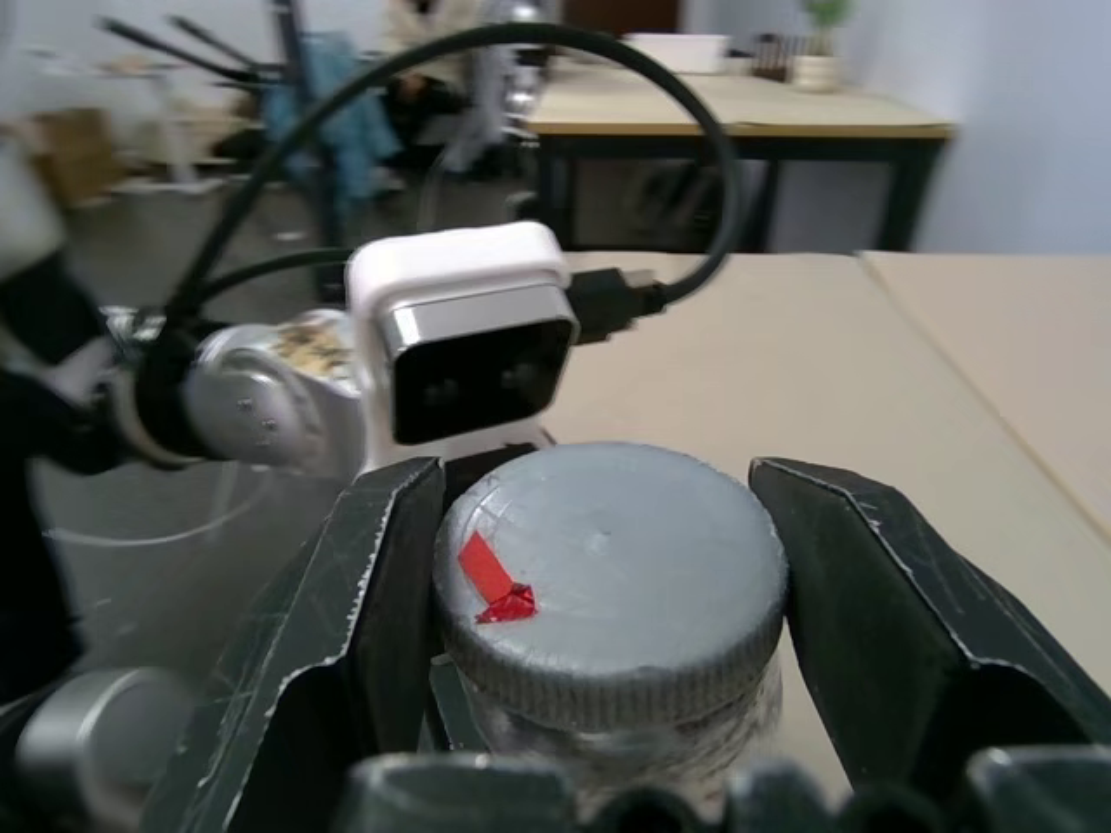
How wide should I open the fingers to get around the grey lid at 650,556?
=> For the grey lid at 650,556, the width is 4.2 cm.
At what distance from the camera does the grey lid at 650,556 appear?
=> From the viewpoint of this photo, the grey lid at 650,556 is 8.5 cm away.
